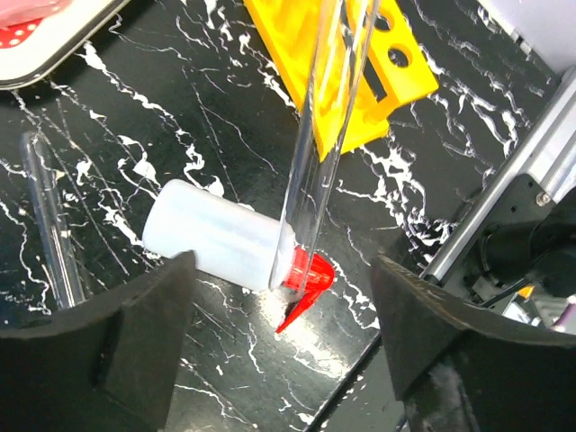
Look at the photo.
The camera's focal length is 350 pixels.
Query: What's the length of the vector from the point at (418,364) to the squeeze bottle at (217,235)? Reply in plain English.
Result: About 18.4 cm, straight-line.
Query: Which one is more in the foreground, the point at (418,364) or the squeeze bottle at (217,235)? Reply in plain English.
Result: Pretty sure it's the point at (418,364).
Query: What's the straight distance from the point at (105,140) over to the point at (352,265)? Reply in plain English.
Result: About 24.5 cm, straight-line.
Query: Nearer to camera: the point at (203,247), or the point at (536,65)? Reply in plain English.
Result: The point at (203,247) is in front.
Query: How far back from the lens is the point at (352,265)? Reply in plain English.
Result: Depth: 33.3 cm.
Query: I want to know how far the point at (105,140) is from the camera. Reply in plain English.
Result: It's roughly 29.6 cm from the lens.
Query: The point at (486,417) is it farther from camera than the point at (272,173)? Reply YES or NO.
Result: NO.
